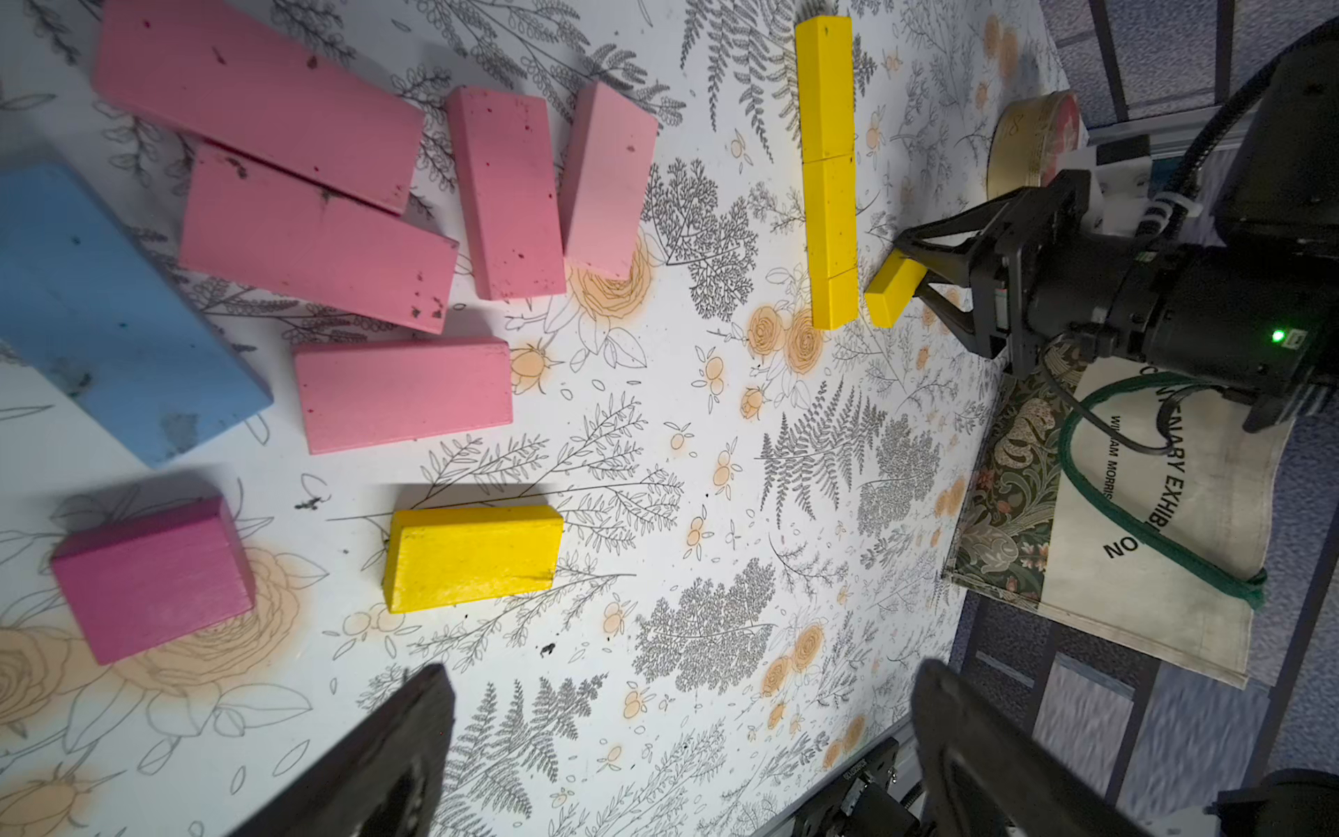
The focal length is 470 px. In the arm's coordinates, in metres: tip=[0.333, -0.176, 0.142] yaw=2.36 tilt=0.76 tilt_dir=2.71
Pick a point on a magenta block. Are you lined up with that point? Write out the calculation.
Magenta block: at (150, 577)
Where the gripper would land if lowered straight down: (474, 503)
Offset right in the image ≈ -0.082 m
Offset up in the image ≈ 0.006 m (as if seen from straight overhead; perspective puts the point's pixel below the landing spot)
Image right, in the arm's axes = (cos(yaw), sin(yaw)) = (cos(2.36), sin(2.36)) = (-0.710, 0.704)
Image up, in the arm's axes = (-sin(yaw), cos(yaw)) = (-0.704, -0.710)
Move = offset right × image right + offset up × image up = -0.082 × (-0.710, 0.704) + 0.006 × (-0.704, -0.710) = (0.054, -0.062) m
New position = tip + move = (0.333, -0.176) + (0.054, -0.062) = (0.387, -0.238) m
Distance to move = √(0.054² + (-0.062)²) = 0.082 m
Lined up (within 0.02 m)? 0.082 ≥ 0.02, so no
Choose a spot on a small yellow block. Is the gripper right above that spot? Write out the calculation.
Small yellow block: at (890, 291)
Where the gripper would land if lowered straight down: (474, 503)
Offset right in the image ≈ 0.282 m
Offset up in the image ≈ 0.074 m
Image right, in the arm's axes = (cos(yaw), sin(yaw)) = (cos(2.36), sin(2.36)) = (-0.710, 0.704)
Image up, in the arm's axes = (-sin(yaw), cos(yaw)) = (-0.704, -0.710)
Move = offset right × image right + offset up × image up = 0.282 × (-0.710, 0.704) + 0.074 × (-0.704, -0.710) = (-0.252, 0.146) m
New position = tip + move = (0.333, -0.176) + (-0.252, 0.146) = (0.081, -0.030) m
Distance to move = √((-0.252)² + 0.146²) = 0.291 m
Lined up (within 0.02 m)? 0.291 ≥ 0.02, so no
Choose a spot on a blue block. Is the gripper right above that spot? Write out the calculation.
Blue block: at (141, 385)
Where the gripper would land if lowered straight down: (474, 503)
Offset right in the image ≈ -0.075 m
Offset up in the image ≈ 0.052 m
Image right, in the arm's axes = (cos(yaw), sin(yaw)) = (cos(2.36), sin(2.36)) = (-0.710, 0.704)
Image up, in the arm's axes = (-sin(yaw), cos(yaw)) = (-0.704, -0.710)
Move = offset right × image right + offset up × image up = -0.075 × (-0.710, 0.704) + 0.052 × (-0.704, -0.710) = (0.017, -0.090) m
New position = tip + move = (0.333, -0.176) + (0.017, -0.090) = (0.350, -0.266) m
Distance to move = √(0.017² + (-0.090)²) = 0.092 m
Lined up (within 0.02 m)? 0.092 ≥ 0.02, so no
